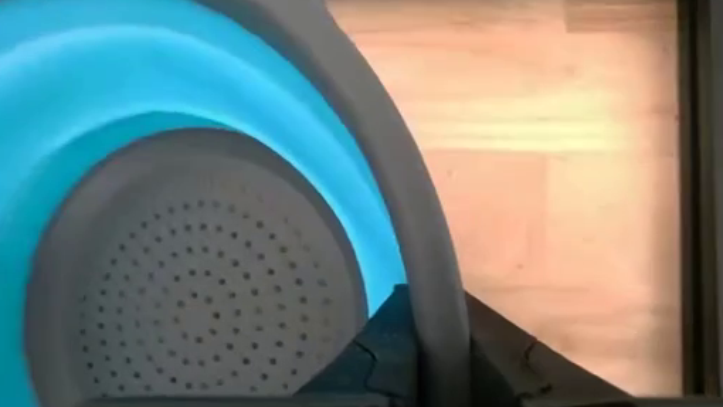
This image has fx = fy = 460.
Q: Which has the larger depth value, pixel (336, 382) or pixel (501, 30)? Answer in a sentence.
A: It's pixel (501, 30).
Q: Relative to pixel (489, 397), how far back does pixel (126, 175) sit? Roughly is fine. Answer in a sentence.
A: That's about 86 millimetres.
Q: From the camera, how far is pixel (182, 101)? Roughly is fine. Tell me briefly.
A: 135 millimetres from the camera.
